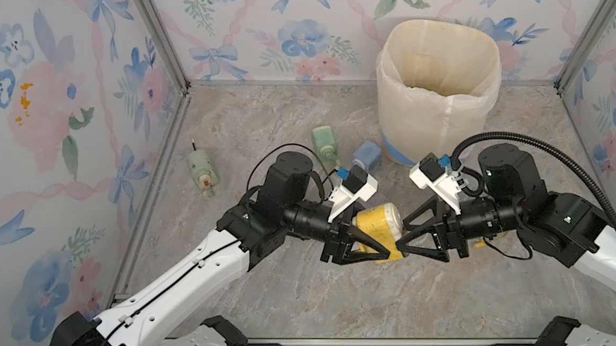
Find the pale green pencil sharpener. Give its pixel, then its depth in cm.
(203, 171), 94.3 cm
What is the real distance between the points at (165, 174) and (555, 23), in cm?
113.7
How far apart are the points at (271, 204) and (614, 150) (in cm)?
92.8
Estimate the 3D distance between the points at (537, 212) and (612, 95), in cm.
69.2
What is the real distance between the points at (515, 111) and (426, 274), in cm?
57.2
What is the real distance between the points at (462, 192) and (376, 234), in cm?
14.5
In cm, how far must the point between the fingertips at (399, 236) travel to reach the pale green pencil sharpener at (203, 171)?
53.0
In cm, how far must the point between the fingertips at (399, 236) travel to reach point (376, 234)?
4.6
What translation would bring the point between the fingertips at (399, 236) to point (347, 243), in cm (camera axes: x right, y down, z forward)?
-8.3, 0.0, -3.7
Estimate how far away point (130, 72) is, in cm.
99.1
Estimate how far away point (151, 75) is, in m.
1.106
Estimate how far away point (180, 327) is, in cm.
47.9
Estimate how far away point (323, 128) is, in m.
1.029
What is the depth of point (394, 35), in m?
0.929
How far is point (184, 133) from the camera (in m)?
1.130
